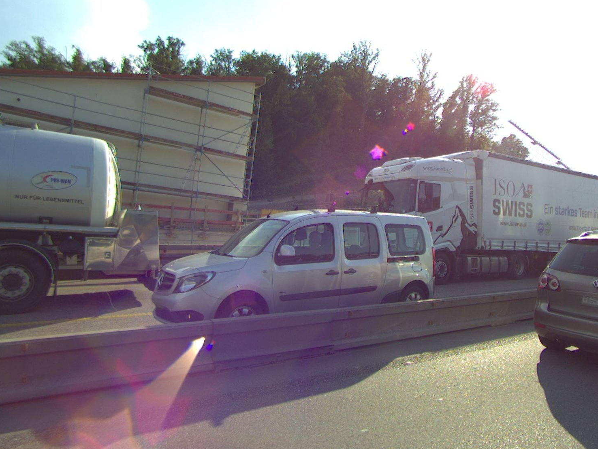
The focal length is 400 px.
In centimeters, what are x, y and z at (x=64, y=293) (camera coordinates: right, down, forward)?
(-469, 134, 805)

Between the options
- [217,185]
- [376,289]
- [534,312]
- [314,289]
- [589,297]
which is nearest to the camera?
[589,297]

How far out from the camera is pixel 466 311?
6343mm

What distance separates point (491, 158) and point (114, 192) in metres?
11.1

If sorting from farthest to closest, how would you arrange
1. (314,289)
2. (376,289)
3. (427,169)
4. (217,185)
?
(217,185), (427,169), (376,289), (314,289)

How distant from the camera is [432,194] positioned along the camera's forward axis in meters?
11.7

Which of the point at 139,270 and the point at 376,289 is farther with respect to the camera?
the point at 139,270

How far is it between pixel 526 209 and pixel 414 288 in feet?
31.7

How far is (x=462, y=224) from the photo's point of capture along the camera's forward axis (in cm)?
1216

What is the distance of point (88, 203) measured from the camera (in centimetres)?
731

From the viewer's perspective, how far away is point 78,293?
824 centimetres

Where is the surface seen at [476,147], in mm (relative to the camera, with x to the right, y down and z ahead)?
(5627, -2327, 12571)

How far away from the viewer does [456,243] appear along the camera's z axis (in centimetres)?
1182

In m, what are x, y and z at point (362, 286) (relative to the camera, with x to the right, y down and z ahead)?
(0.99, 0.92, 6.14)

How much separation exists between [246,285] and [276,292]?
1.81 feet

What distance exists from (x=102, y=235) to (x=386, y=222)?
5029 mm

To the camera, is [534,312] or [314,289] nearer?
[534,312]

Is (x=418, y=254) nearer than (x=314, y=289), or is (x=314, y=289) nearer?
(x=314, y=289)

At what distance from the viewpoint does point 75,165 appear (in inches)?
284

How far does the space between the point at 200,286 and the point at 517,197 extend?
40.6 feet

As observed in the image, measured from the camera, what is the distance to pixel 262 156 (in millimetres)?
79365

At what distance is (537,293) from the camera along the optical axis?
4668 millimetres

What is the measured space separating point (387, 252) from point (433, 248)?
1.16 meters
